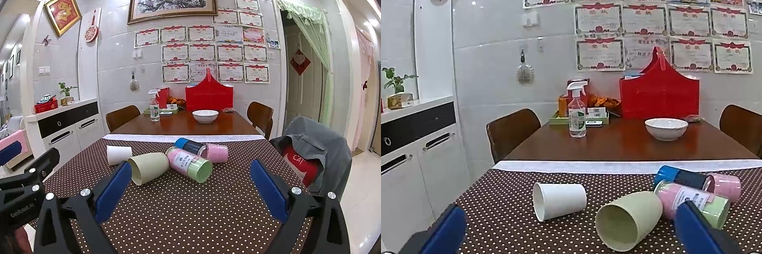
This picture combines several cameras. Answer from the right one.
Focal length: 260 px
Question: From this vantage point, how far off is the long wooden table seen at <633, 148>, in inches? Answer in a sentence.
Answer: The range from the camera to the long wooden table seen at <633, 148> is 32.7 inches.

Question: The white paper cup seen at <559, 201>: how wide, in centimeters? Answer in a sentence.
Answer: The true width of the white paper cup seen at <559, 201> is 6.1 centimeters.

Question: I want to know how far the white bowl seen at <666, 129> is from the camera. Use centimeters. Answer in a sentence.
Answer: In this image, the depth of the white bowl seen at <666, 129> is roughly 85.3 centimeters.

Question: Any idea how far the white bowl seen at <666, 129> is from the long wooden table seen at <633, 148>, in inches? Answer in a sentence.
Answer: A string stretched from the white bowl seen at <666, 129> to the long wooden table seen at <633, 148> would measure 5.7 inches.

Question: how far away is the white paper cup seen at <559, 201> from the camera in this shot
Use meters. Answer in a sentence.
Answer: The estimated depth of the white paper cup seen at <559, 201> from the camera is 0.442 meters.

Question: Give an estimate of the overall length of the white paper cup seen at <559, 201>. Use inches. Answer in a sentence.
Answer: At full length, the white paper cup seen at <559, 201> measures close to 4.0 inches.

